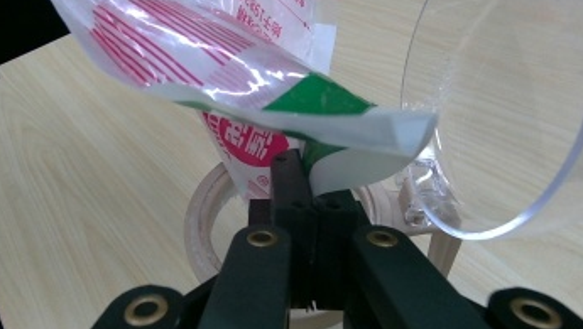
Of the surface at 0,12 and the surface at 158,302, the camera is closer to the surface at 158,302.
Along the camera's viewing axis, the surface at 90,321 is twenty-one centimetres out.
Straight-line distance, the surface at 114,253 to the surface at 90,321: four centimetres.
